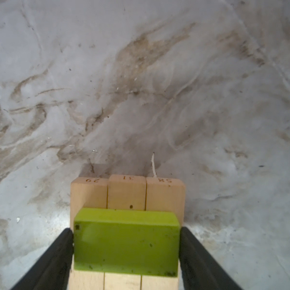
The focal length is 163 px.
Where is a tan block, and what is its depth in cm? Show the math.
Position in the image: (127, 193)
Edge pixels: (107, 191), (145, 193)
Apparent size = √((145 - 107)² + (193 - 191)²) = 38 px
True size ≈ 2.5 cm
Distance from the camera = focal length · true size / apparent size = 163 · 2.5 / 38 = 10.7 cm
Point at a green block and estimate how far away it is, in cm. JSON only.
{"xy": [126, 247], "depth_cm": 9.0}
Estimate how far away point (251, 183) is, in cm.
11.4
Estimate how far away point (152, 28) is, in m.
0.110
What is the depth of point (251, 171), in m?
0.113
